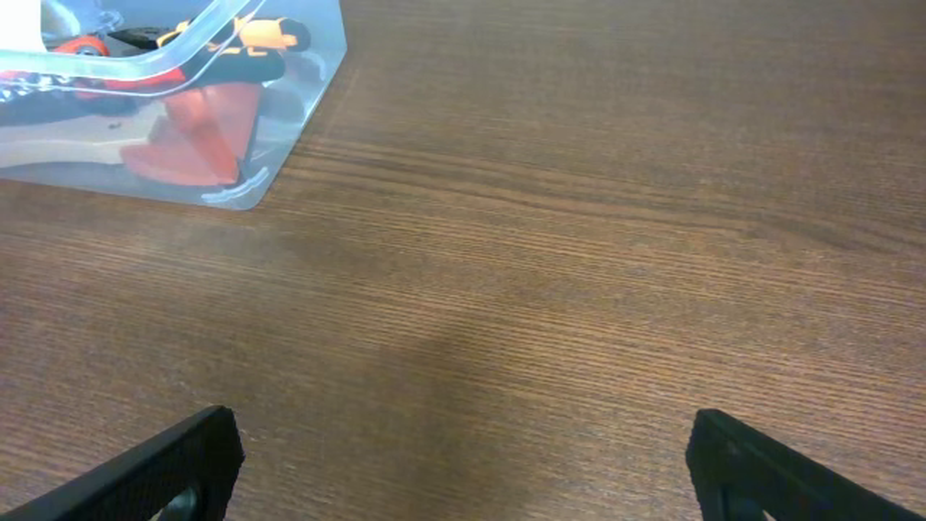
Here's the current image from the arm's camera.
(1) What vertical jog, in the tool frame, puts the fingertips in line with the container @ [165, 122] (m)? Digits only. Count up as positive.
Solution: +0.030
(2) Looking at the gripper, is the container off to its left or its right?
Solution: left
(3) i need the depth for the container
[m] Digits only.
Solution: 0.279
